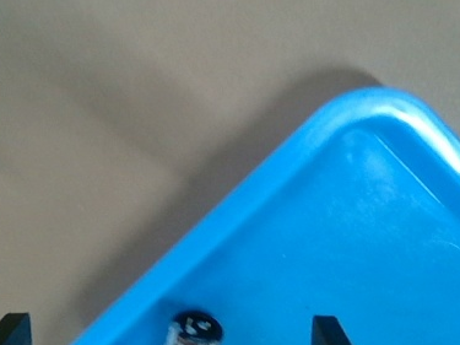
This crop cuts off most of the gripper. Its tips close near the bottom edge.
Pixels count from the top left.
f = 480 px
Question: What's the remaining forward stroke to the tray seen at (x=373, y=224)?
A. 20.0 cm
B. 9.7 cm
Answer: B. 9.7 cm

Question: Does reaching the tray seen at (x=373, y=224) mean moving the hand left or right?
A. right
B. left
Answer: A. right

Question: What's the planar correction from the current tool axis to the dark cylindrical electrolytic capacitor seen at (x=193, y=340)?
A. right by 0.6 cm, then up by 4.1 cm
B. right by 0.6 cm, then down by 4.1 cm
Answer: B. right by 0.6 cm, then down by 4.1 cm

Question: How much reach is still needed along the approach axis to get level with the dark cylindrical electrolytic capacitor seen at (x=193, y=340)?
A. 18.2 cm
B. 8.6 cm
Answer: B. 8.6 cm

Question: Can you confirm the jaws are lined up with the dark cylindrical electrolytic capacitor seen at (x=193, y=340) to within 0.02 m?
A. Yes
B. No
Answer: B. No

